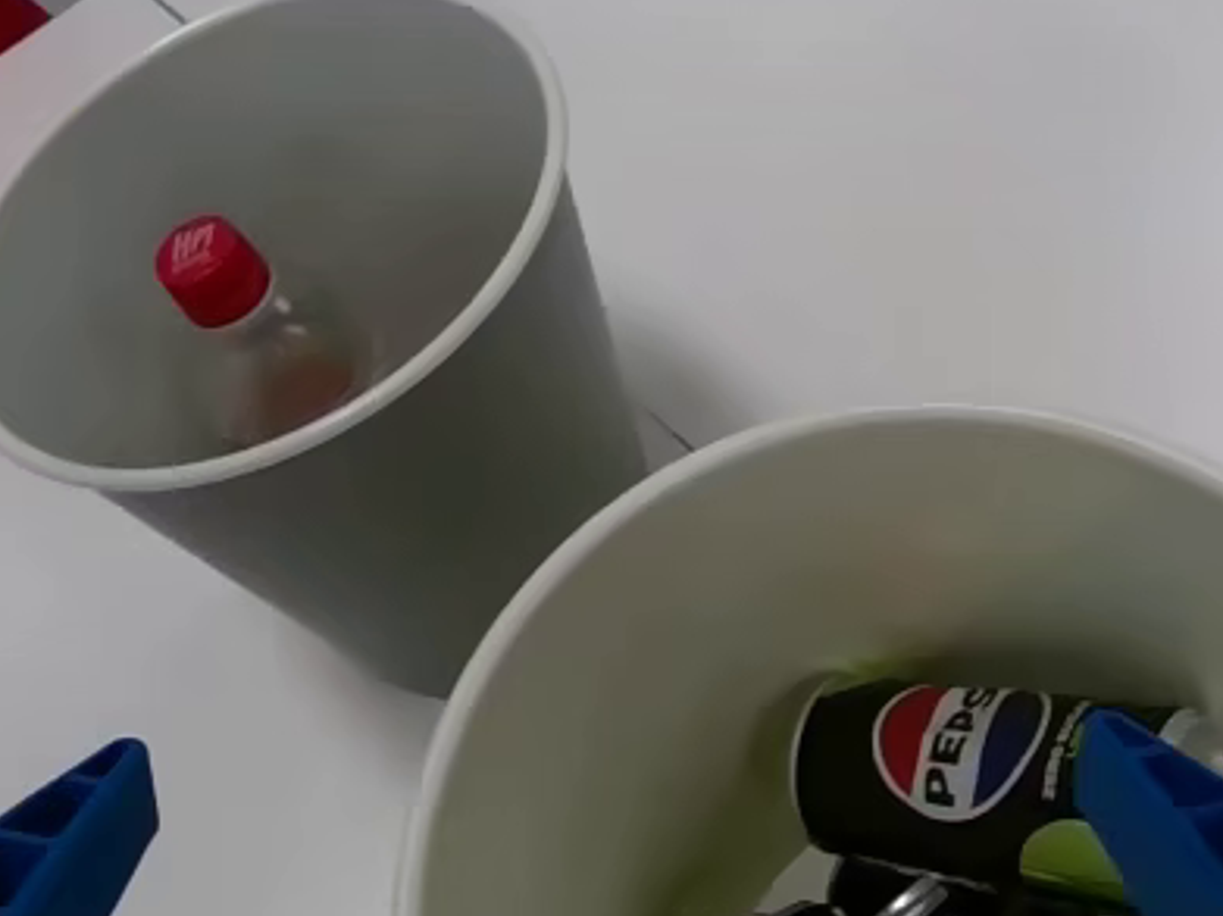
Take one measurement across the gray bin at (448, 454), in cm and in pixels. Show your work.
True size ≈ 19.6 cm
Opposite edges: (191, 555), (505, 29)
Size in the image = √((505 - 191)² + (555 - 29)²) = 613 px
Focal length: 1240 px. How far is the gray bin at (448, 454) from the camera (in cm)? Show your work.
Depth = focal length × true size / size in the image = 1240 × 19.6 / 613 = 39.6 cm
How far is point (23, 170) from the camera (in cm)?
41.7
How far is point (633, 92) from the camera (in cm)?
69.8
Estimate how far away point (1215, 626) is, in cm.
27.2
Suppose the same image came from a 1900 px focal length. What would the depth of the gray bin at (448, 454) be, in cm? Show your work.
Depth = focal length × true size / size in the image = 1900 × 19.6 / 613 = 60.8 cm
